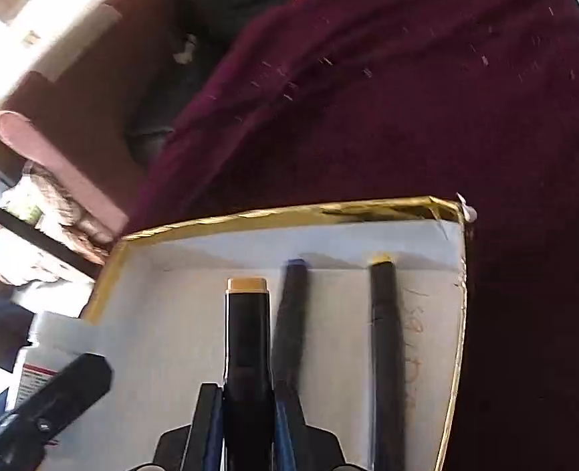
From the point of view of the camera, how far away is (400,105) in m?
0.28

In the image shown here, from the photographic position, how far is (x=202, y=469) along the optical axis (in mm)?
76

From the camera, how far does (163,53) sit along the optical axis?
134.5 cm

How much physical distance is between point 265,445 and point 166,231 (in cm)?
16.8

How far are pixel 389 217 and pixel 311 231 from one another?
1.61 inches

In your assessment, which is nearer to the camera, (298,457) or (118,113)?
(298,457)

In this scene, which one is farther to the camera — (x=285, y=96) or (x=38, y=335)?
(x=285, y=96)

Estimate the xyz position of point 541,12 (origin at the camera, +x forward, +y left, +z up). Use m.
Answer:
(0.260, -0.213, 0.193)

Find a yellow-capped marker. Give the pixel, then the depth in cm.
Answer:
(386, 364), 16.1 cm

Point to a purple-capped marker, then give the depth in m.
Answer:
(291, 324), 0.195 m

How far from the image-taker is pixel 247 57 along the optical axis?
0.46m

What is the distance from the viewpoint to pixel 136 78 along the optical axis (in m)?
1.26

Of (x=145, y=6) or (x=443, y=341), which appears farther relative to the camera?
(x=145, y=6)

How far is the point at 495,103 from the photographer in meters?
0.23

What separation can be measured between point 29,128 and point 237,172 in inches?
38.67

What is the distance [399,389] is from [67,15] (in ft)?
7.39

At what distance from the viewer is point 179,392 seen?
21.4 centimetres

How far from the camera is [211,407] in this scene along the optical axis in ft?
0.33

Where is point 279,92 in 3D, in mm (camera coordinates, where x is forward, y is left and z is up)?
(342, 7, 124)

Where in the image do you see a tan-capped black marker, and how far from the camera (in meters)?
[246,437], 0.110 meters
